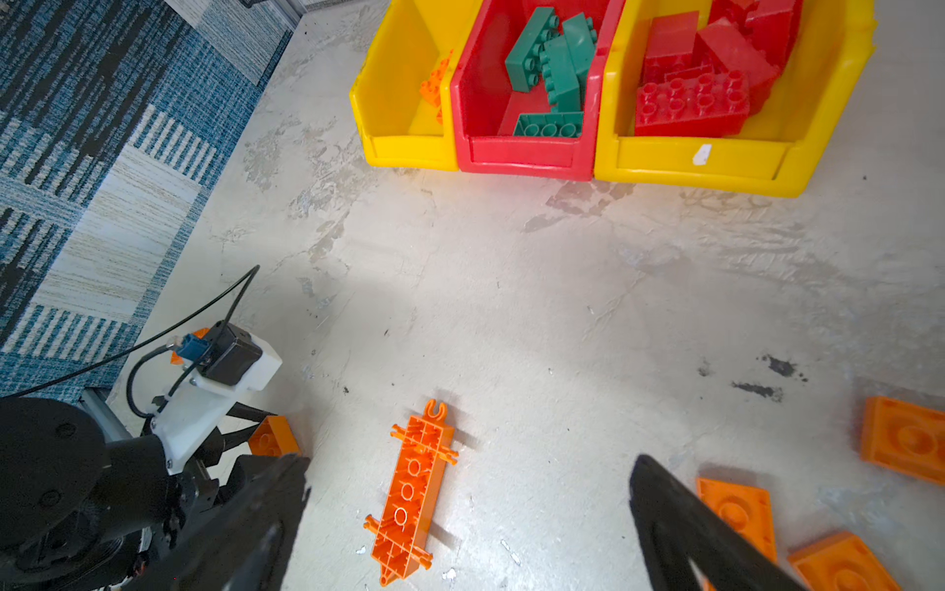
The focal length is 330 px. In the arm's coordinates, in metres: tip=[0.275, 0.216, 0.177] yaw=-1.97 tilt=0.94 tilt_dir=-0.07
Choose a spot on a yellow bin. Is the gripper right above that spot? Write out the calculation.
Yellow bin: at (766, 161)
Spot straight below the gripper: (560, 458)
Error right in the picture ≈ 0.146 m
Error up in the picture ≈ 0.151 m
Picture right, in the arm's axes = (cos(yaw), sin(yaw)) = (cos(-1.97), sin(-1.97)) = (-0.389, -0.921)
Picture up, in the arm's axes = (-sin(yaw), cos(yaw)) = (0.921, -0.389)
Move = error right · picture right + error up · picture up = 0.146 · (-0.389, -0.921) + 0.151 · (0.921, -0.389) = (0.082, -0.193) m
Target = tip + move = (0.275, 0.216) + (0.082, -0.193) = (0.357, 0.023) m
Distance to move = √(0.082² + (-0.193)²) = 0.210 m
Lined up (within 0.02 m)? 0.210 ≥ 0.02, so no
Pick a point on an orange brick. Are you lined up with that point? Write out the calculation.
Orange brick: at (838, 563)
Spot straight below the gripper: (560, 458)
Error right in the picture ≈ 0.128 m
Error up in the picture ≈ -0.041 m
Picture right, in the arm's axes = (cos(yaw), sin(yaw)) = (cos(-1.97), sin(-1.97)) = (-0.389, -0.921)
Picture up, in the arm's axes = (-sin(yaw), cos(yaw)) = (0.921, -0.389)
Move = error right · picture right + error up · picture up = 0.128 · (-0.389, -0.921) + (-0.041) · (0.921, -0.389) = (-0.088, -0.102) m
Target = tip + move = (0.275, 0.216) + (-0.088, -0.102) = (0.187, 0.114) m
Distance to move = √((-0.088)² + (-0.102)²) = 0.135 m
Lined up (within 0.02 m)? 0.135 ≥ 0.02, so no
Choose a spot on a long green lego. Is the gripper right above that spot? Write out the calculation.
Long green lego: at (562, 87)
Spot straight below the gripper: (560, 458)
Error right in the picture ≈ 0.042 m
Error up in the picture ≈ 0.266 m
Picture right, in the arm's axes = (cos(yaw), sin(yaw)) = (cos(-1.97), sin(-1.97)) = (-0.389, -0.921)
Picture up, in the arm's axes = (-sin(yaw), cos(yaw)) = (0.921, -0.389)
Move = error right · picture right + error up · picture up = 0.042 · (-0.389, -0.921) + 0.266 · (0.921, -0.389) = (0.229, -0.142) m
Target = tip + move = (0.275, 0.216) + (0.229, -0.142) = (0.504, 0.074) m
Distance to move = √(0.229² + (-0.142)²) = 0.269 m
Lined up (within 0.02 m)? 0.269 ≥ 0.02, so no
